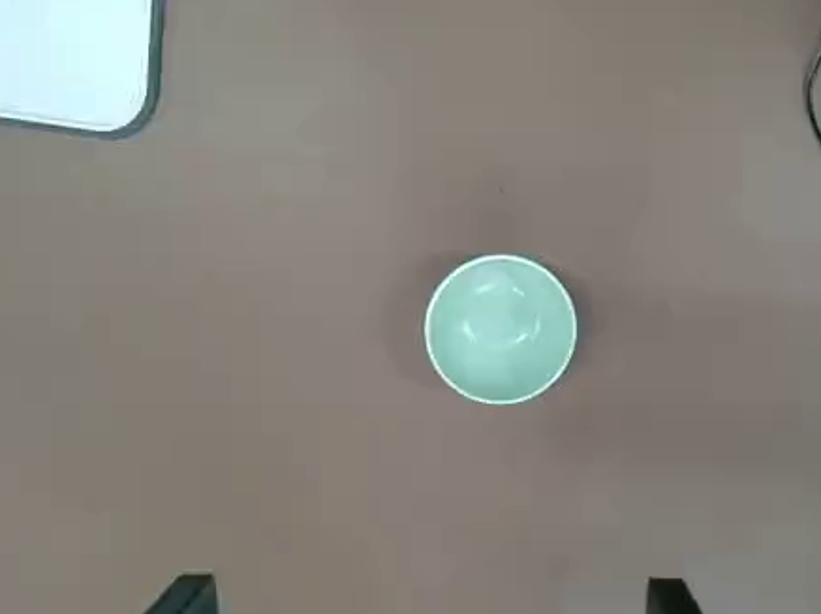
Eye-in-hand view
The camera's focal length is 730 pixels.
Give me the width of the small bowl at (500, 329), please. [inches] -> Looks like 5.0 inches.
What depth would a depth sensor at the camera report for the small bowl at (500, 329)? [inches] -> Its depth is about 24.3 inches.
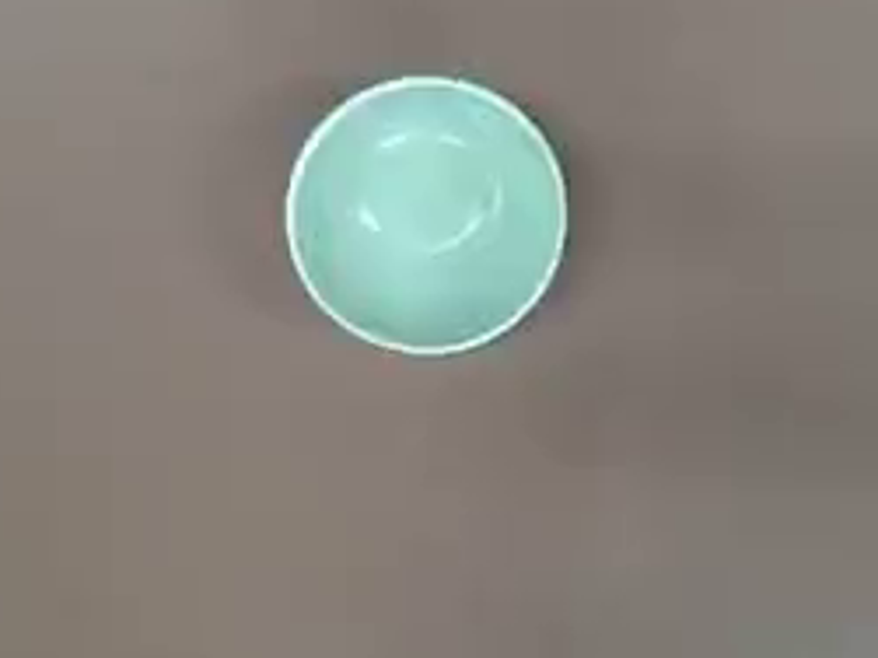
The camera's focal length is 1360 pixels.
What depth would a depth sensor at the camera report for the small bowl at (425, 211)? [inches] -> Its depth is about 24.5 inches.
